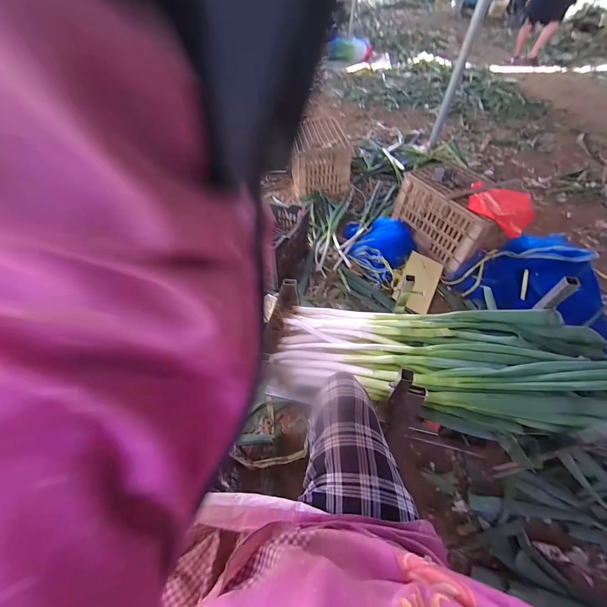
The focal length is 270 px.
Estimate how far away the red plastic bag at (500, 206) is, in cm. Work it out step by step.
Edge pixels: (467, 203), (533, 219)
Real span ~ 28.8 cm
Span in pixels = sqrt((533 - 467)**2 + (219 - 203)**2) = 68 px
Depth = focal length * real span / span in pixels = 270 * 28.8 / 68 = 114.4 cm
